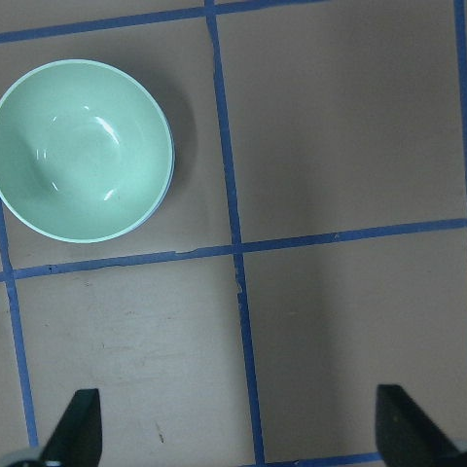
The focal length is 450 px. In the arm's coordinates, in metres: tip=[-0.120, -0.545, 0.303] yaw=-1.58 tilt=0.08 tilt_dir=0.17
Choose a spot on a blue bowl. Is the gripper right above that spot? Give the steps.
Blue bowl: pixel (165, 179)
Spot straight below the gripper: (219, 280)
Gap right in the picture ~ -0.045 m
Gap up in the picture ~ 0.099 m
Picture right, in the arm's axes = (cos(yaw), sin(yaw)) = (cos(-1.58), sin(-1.58)) = (-0.009, -1.000)
Picture up, in the arm's axes = (-sin(yaw), cos(yaw)) = (1.000, -0.009)
Move = gap right * picture right + gap up * picture up = -0.045 * (-0.009, -1.000) + 0.099 * (1.000, -0.009) = (0.099, 0.044) m
Target = tip + move = (-0.120, -0.545) + (0.099, 0.044) = (-0.021, -0.501) m
Length of the move = sqrt(0.099**2 + 0.044**2) = 0.108 m
Lined up (within 0.02 m)? 0.108 >= 0.02, so no
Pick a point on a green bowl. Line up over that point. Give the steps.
Green bowl: pixel (76, 150)
Spot straight below the gripper: (219, 280)
Gap right in the picture ~ -0.138 m
Gap up in the picture ~ 0.135 m
Picture right, in the arm's axes = (cos(yaw), sin(yaw)) = (cos(-1.58), sin(-1.58)) = (-0.009, -1.000)
Picture up, in the arm's axes = (-sin(yaw), cos(yaw)) = (1.000, -0.009)
Move = gap right * picture right + gap up * picture up = -0.138 * (-0.009, -1.000) + 0.135 * (1.000, -0.009) = (0.136, 0.137) m
Target = tip + move = (-0.120, -0.545) + (0.136, 0.137) = (0.016, -0.408) m
Length of the move = sqrt(0.136**2 + 0.137**2) = 0.193 m
Lined up before moving (within 0.02 m)? 0.193 >= 0.02, so no
